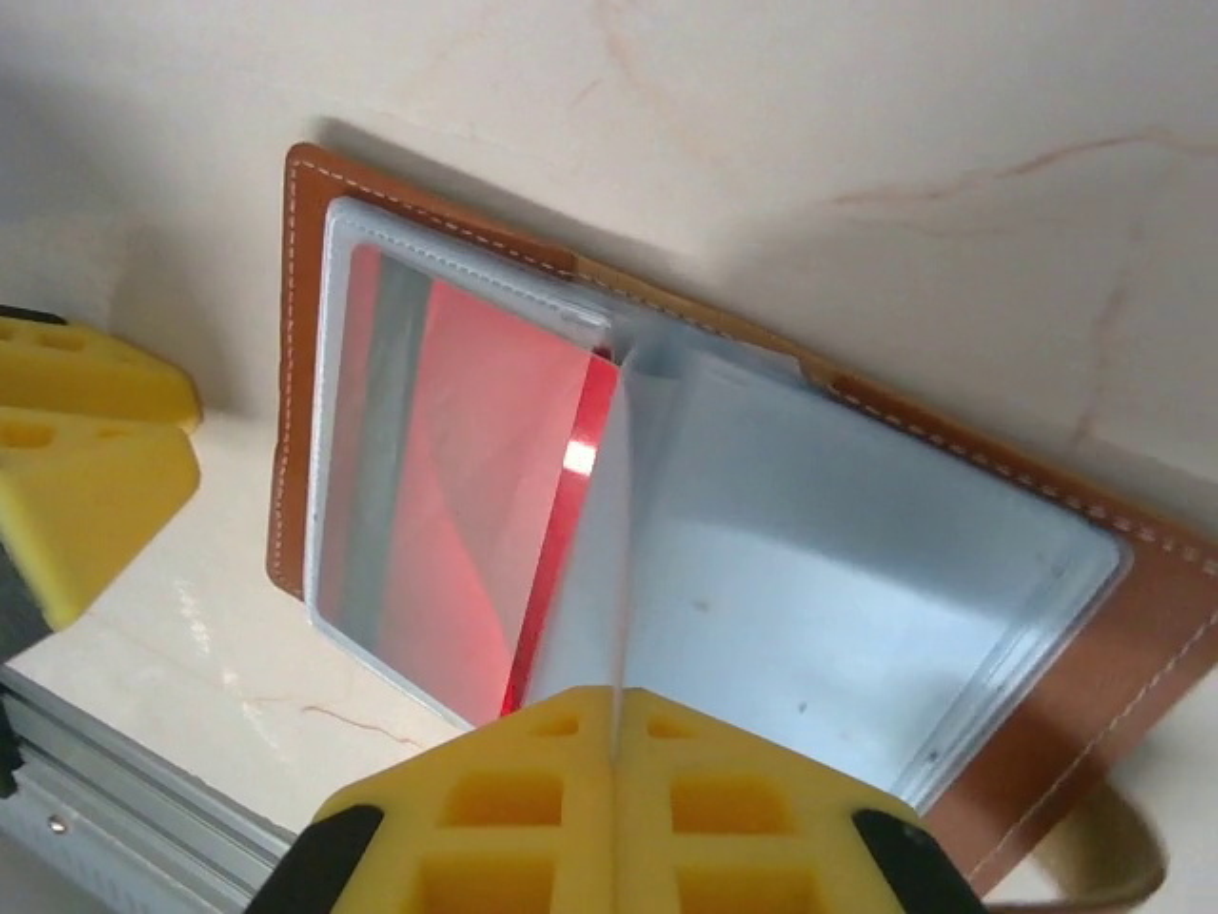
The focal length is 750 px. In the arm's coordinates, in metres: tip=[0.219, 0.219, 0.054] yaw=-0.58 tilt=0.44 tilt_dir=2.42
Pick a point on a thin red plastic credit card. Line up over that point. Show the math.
Thin red plastic credit card: at (486, 476)
Where the gripper would land: (714, 574)
Error right in the image ~ -0.043 m
Error up in the image ~ 0.010 m
Image right, in the arm's axes = (cos(yaw), sin(yaw)) = (cos(-0.58), sin(-0.58)) = (0.836, -0.548)
Image up, in the arm's axes = (-sin(yaw), cos(yaw)) = (0.548, 0.836)
Move = error right * image right + error up * image up = -0.043 * (0.836, -0.548) + 0.010 * (0.548, 0.836) = (-0.030, 0.032) m
Goal = tip + move = (0.219, 0.219) + (-0.030, 0.032) = (0.189, 0.251) m
Length of the move = sqrt((-0.030)**2 + 0.032**2) = 0.044 m
Lined up to begin with (within 0.02 m)? 0.044 >= 0.02, so no
